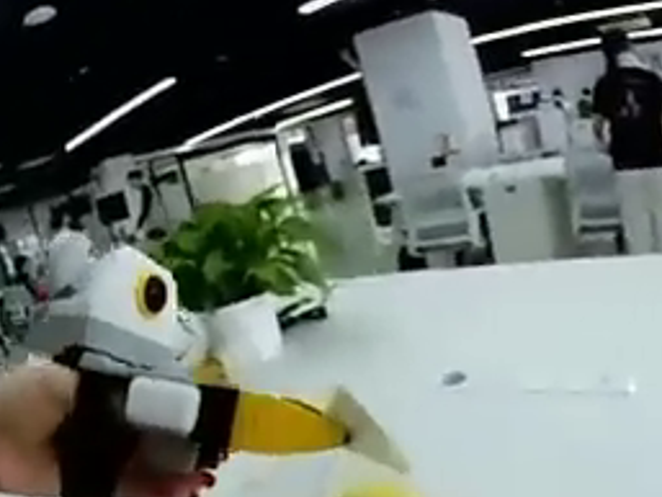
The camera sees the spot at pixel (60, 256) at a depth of 0.275 meters.
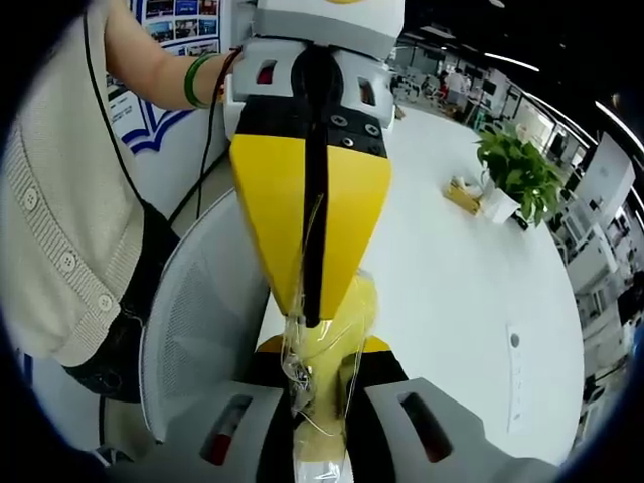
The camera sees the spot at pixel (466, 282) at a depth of 0.428 meters.
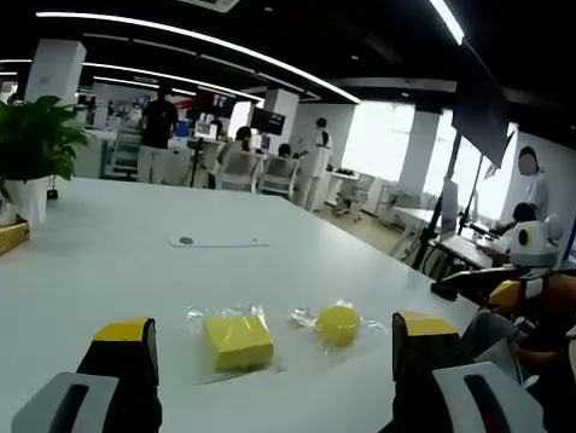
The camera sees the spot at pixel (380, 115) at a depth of 5.411 meters.
